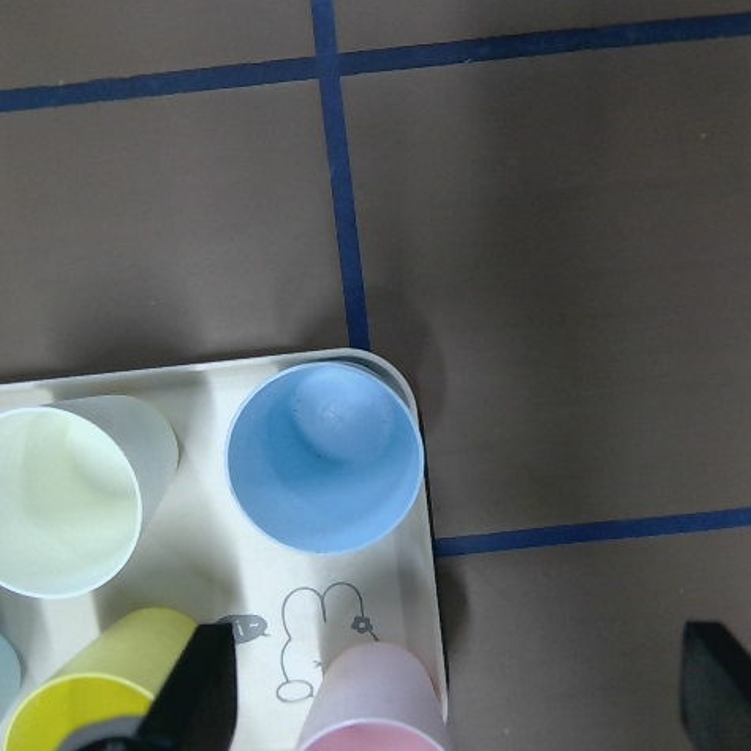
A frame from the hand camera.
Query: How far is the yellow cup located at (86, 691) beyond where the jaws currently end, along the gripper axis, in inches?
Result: 6.7 inches along the approach axis.
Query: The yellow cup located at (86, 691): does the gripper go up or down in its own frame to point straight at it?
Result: Go down.
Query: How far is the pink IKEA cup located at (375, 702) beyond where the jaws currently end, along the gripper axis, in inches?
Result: 5.7 inches along the approach axis.
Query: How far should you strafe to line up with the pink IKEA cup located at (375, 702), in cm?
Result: Just about 2.8 centimeters left.
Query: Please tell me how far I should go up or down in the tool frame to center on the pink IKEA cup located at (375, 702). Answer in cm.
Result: Move 10.0 centimeters down.
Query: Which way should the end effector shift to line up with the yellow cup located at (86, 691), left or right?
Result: Left, that's it.
